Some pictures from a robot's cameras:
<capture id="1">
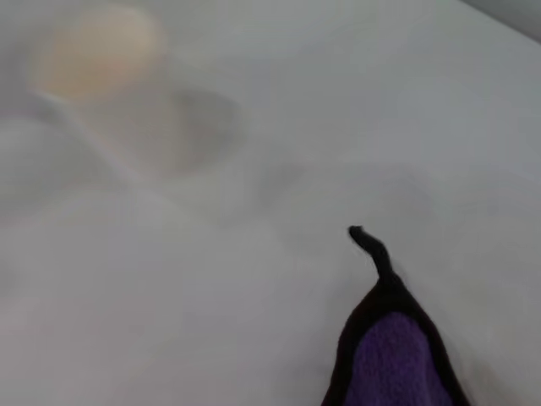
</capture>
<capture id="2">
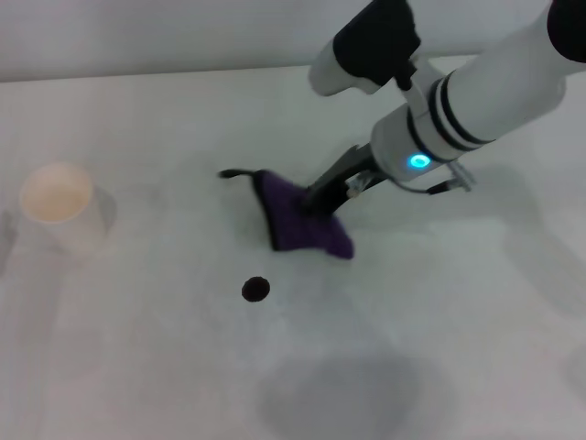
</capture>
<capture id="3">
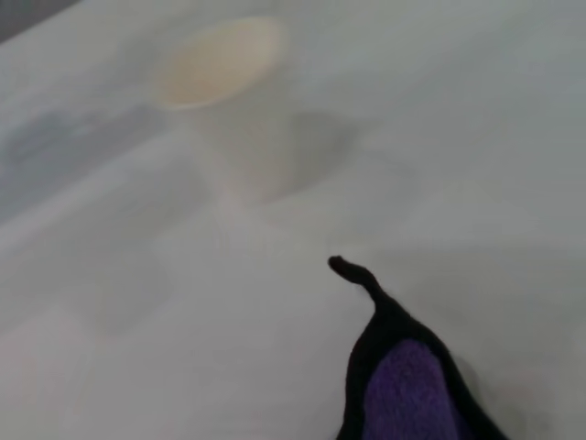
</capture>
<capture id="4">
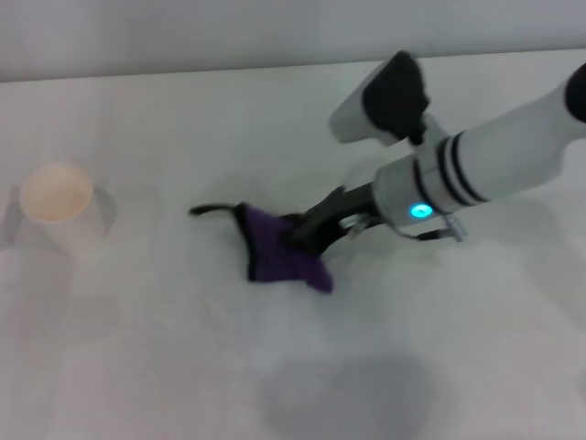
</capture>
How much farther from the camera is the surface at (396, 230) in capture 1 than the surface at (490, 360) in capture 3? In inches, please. 2.3
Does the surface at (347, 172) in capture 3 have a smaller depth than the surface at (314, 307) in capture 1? nope
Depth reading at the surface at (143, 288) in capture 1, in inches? 12.2
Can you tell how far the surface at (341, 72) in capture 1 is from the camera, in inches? 14.9
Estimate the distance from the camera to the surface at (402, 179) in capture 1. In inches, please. 12.8
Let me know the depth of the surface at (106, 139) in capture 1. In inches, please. 12.9
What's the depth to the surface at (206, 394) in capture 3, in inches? 10.8
